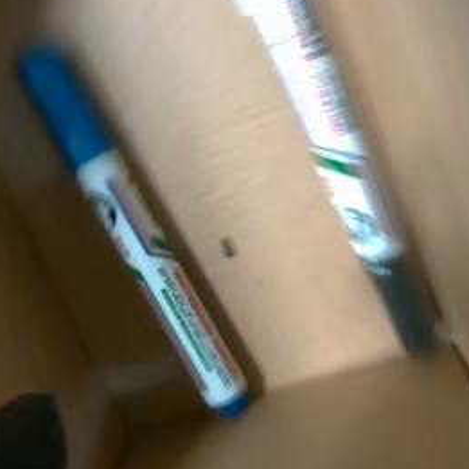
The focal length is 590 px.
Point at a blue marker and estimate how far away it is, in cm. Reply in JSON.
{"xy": [51, 83], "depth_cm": 18.0}
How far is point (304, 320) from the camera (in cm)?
21.0
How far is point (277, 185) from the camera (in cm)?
19.5
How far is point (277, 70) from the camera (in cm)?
18.2
